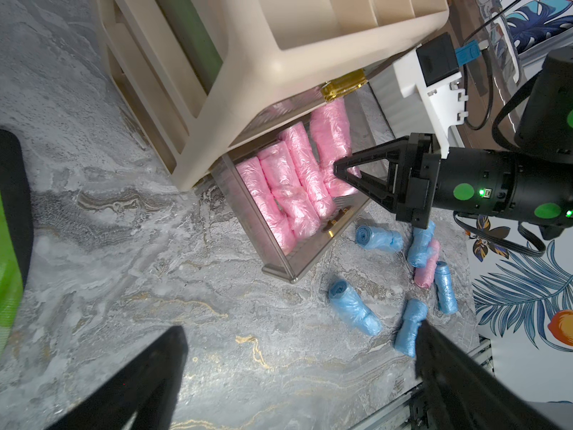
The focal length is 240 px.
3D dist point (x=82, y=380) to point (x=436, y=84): 41.7 centimetres
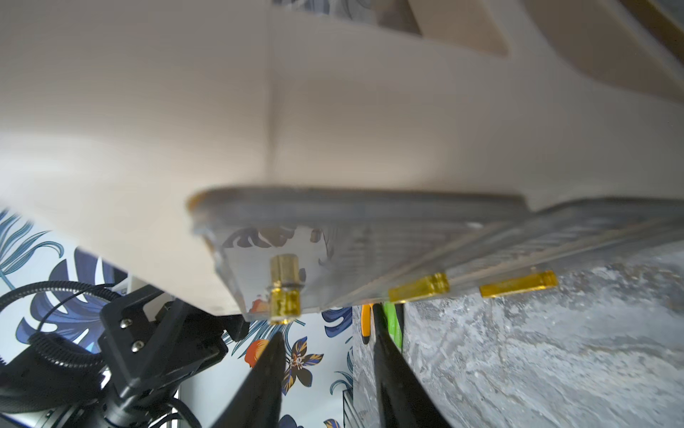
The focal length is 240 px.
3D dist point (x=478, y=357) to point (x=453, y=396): 6.6 centimetres
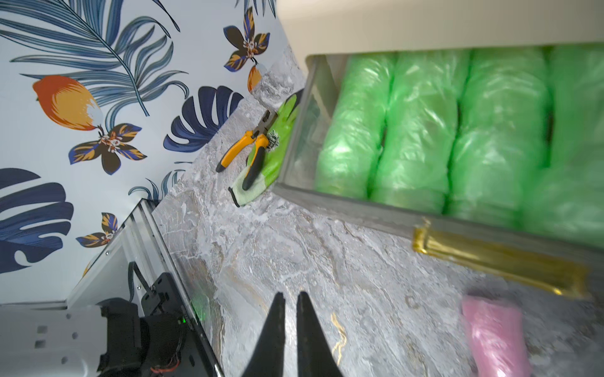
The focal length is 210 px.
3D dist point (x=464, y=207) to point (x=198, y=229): 41.1 centimetres
